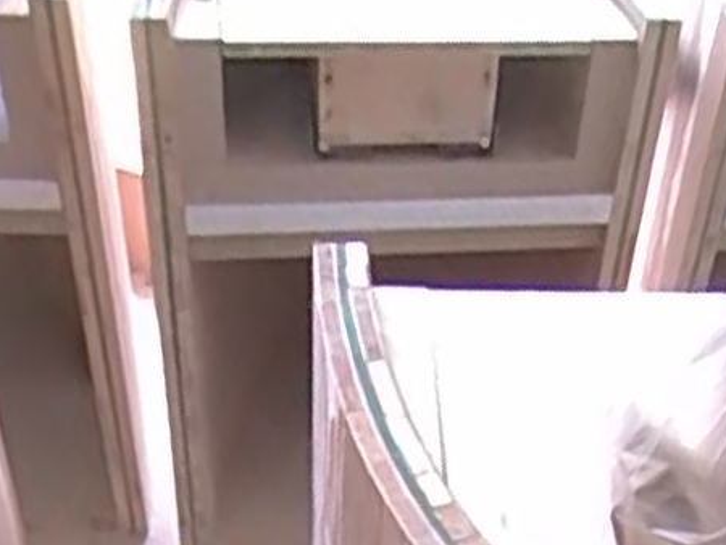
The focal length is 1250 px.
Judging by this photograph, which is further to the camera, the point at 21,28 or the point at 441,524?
the point at 21,28

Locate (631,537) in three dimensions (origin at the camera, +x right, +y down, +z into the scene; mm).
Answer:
(160, 158, 728)

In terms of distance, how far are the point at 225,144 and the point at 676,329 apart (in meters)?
0.749

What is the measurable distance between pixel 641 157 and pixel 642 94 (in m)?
0.130

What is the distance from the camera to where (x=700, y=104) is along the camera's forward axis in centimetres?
173.2

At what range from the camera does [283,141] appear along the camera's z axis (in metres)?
1.655

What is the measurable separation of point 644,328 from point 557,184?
0.655 metres

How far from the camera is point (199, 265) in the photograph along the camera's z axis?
176.9 cm

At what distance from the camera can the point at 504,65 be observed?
5.398 ft

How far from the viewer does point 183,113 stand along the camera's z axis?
1652 millimetres

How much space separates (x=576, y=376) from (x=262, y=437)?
2.696 feet

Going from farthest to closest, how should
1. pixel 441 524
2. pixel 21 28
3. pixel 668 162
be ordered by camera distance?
1. pixel 668 162
2. pixel 21 28
3. pixel 441 524

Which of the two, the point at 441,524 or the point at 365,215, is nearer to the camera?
the point at 441,524

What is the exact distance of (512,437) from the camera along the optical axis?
3.865 ft

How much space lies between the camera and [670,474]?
0.715m

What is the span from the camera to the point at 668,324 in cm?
109.4

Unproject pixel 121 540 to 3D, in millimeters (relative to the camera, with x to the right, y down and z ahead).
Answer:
(-415, 466, 2175)

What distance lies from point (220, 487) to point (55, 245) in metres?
0.454

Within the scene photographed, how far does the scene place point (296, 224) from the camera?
166.6 centimetres

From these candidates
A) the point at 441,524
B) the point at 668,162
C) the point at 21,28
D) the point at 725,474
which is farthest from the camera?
the point at 668,162

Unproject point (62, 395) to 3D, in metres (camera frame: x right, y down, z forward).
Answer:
(-0.468, 0.195, 1.995)

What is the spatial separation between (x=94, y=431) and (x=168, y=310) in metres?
0.309
